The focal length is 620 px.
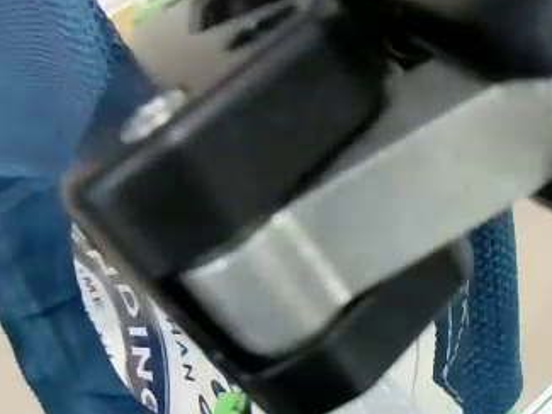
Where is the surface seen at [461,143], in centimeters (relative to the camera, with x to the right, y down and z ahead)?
(1.2, -0.4, 3.9)

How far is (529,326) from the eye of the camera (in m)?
0.426

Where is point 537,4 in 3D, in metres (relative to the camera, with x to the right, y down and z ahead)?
(0.016, -0.013, 0.034)

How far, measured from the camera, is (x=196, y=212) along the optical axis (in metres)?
0.039

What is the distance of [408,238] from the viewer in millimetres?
42

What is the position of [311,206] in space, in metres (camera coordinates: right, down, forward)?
(0.002, 0.000, 0.040)

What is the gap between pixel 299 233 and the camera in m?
0.040

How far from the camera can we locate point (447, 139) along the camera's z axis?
3.9 cm

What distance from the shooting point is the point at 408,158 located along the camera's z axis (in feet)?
0.129

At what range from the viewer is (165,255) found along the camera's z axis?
4.0 centimetres

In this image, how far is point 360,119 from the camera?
42 mm

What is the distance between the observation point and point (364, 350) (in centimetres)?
4.5
